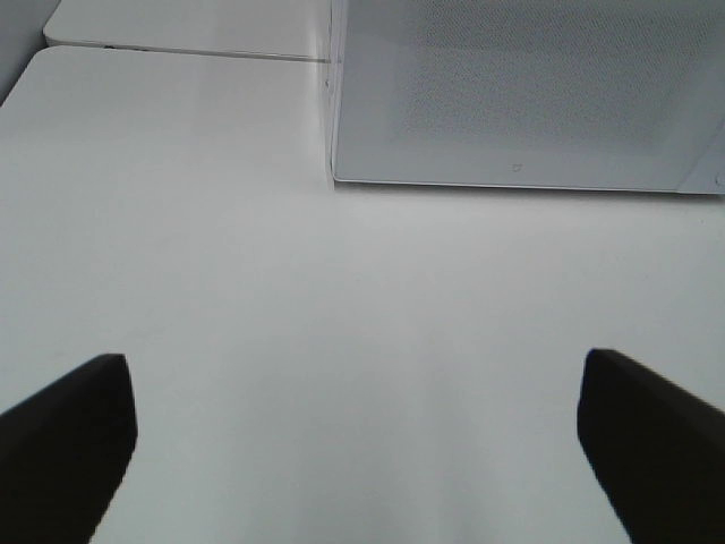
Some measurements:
- How far does the surface at (39, 117) lie from the point of view of this shot, in inches?
- About 22.6 inches
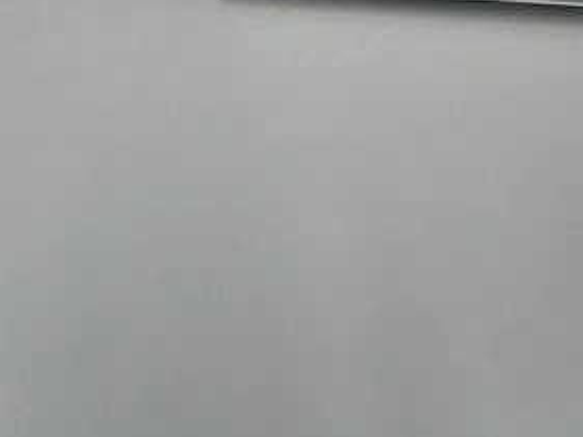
- How far does the surface at (293, 429) lie from the point of view of this shot, in inches?
- About 15.1 inches
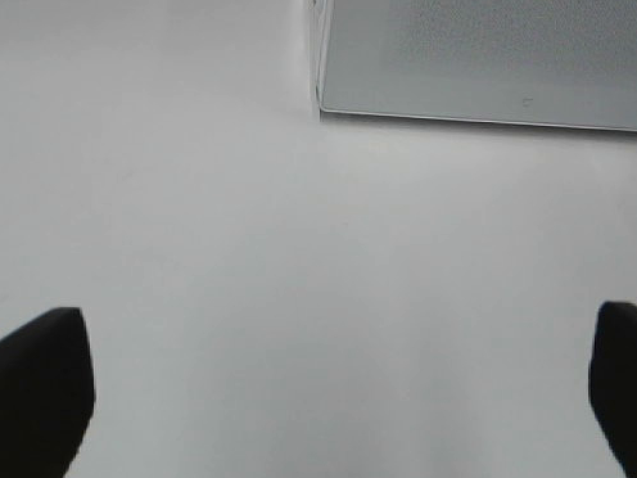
- How far does the surface at (226, 407) lie from the point of view of this shot, in inches?
- About 14.6 inches
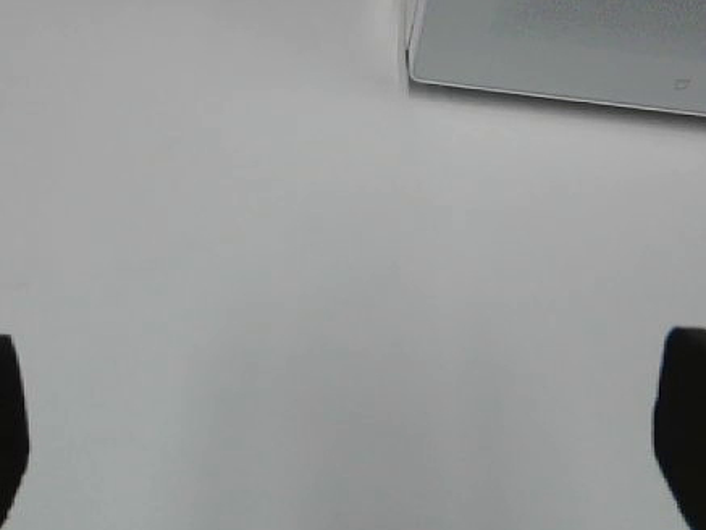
- How far does the surface at (270, 55) lie from the point of view of this shot, in inches?
- About 20.7 inches
